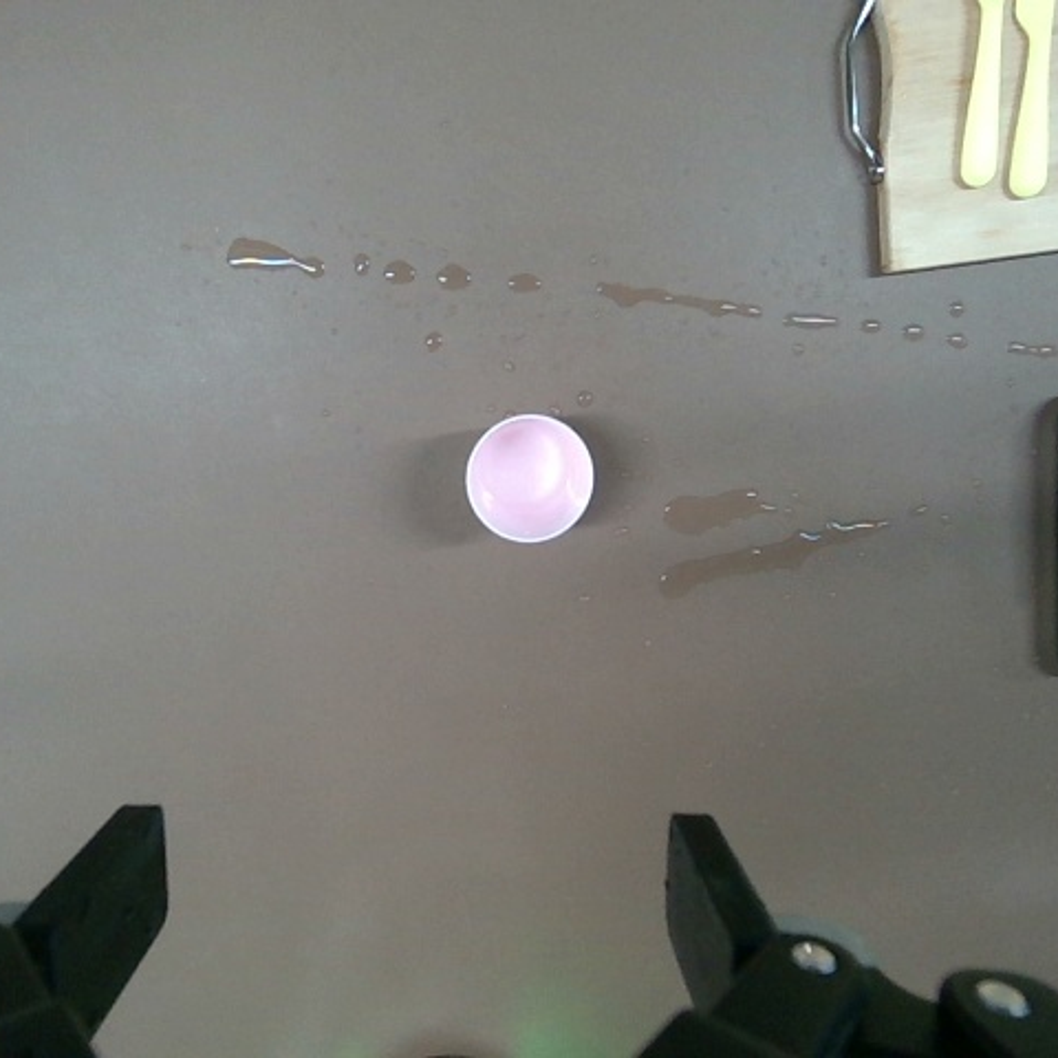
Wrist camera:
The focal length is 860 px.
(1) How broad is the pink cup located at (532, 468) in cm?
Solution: 8.2 cm.
